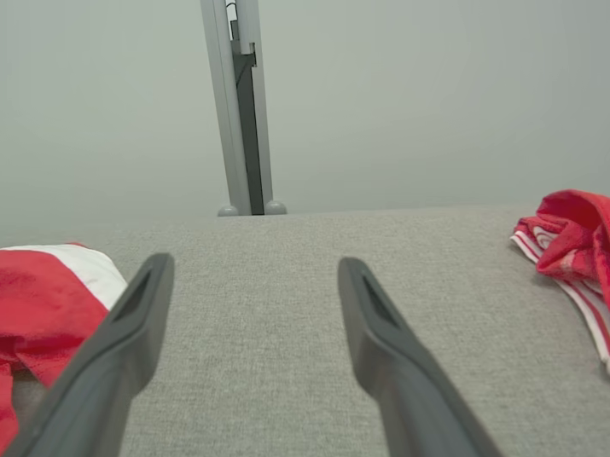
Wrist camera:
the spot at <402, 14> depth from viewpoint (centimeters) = 62.6
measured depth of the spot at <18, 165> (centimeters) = 71.5
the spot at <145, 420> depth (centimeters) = 18.8
